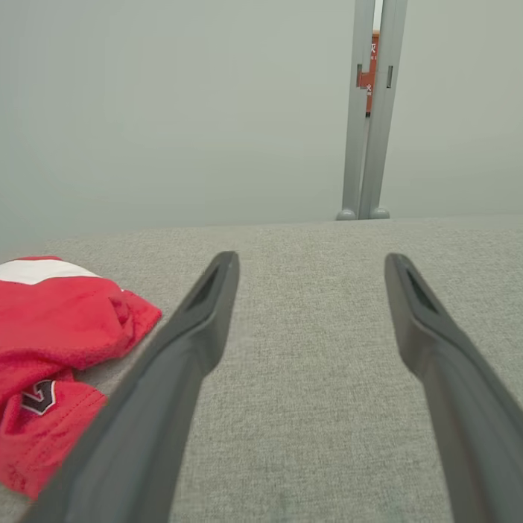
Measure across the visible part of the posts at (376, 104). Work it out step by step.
Physical size ≈ 8.1 cm
Opposite edges: (348, 102), (393, 106)
Size in the image = √((393 − 348)² + (106 − 102)²) = 45 px
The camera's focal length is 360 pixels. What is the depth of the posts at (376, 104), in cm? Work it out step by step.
Distance from the camera = focal length × physical size ÷ size in the image = 360 × 8.1 ÷ 45 = 64.8 cm
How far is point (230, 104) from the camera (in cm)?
60.3
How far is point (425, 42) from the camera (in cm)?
58.6
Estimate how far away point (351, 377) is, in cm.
21.6
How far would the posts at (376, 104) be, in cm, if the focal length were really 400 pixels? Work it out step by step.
Distance from the camera = focal length × physical size ÷ size in the image = 400 × 8.1 ÷ 45 = 72.0 cm
